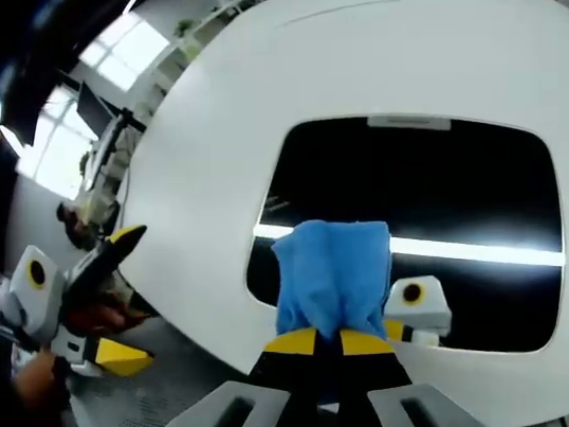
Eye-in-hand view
- which farther the spot at pixel (x=389, y=95) or the spot at pixel (x=199, y=223): the spot at pixel (x=199, y=223)
- farther target (the spot at pixel (x=175, y=76), the spot at pixel (x=460, y=217)): the spot at pixel (x=175, y=76)
- camera range to the spot at pixel (x=479, y=232): 9 cm
- direct distance the spot at pixel (x=460, y=217)–the spot at pixel (x=389, y=95): 13 cm
- measured distance the spot at pixel (x=479, y=232) to the spot at pixel (x=199, y=223): 26 cm
- the spot at pixel (x=327, y=219) depth estimate: 15 cm
